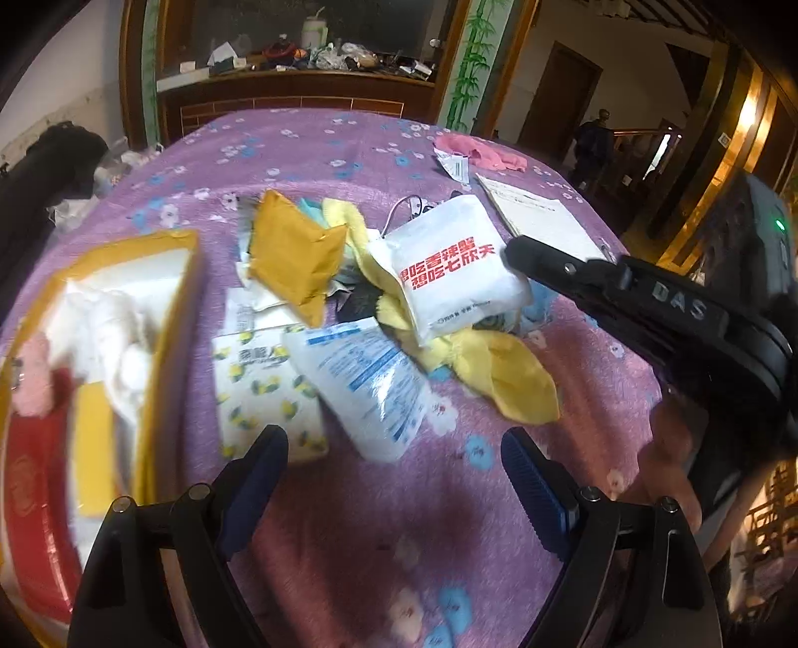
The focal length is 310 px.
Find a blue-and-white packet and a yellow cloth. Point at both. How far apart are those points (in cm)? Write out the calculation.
Blue-and-white packet: at (369, 378), depth ~ 15.1 cm
Yellow cloth: at (498, 369), depth ~ 19.5 cm
Gap across the image ~ 8.2 cm
Depth gap = 19.5 - 15.1 = 4.4 cm
Total distance = sqrt(gap across the image**2 + depth gap**2) = sqrt(8.2**2 + 4.4**2) = 9.3 cm
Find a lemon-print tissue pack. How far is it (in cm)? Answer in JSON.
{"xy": [264, 393], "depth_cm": 14.2}
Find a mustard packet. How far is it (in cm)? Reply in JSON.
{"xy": [295, 254], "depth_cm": 16.7}
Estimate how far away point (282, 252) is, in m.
0.173
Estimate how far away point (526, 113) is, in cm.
314.0
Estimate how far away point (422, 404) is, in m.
0.175
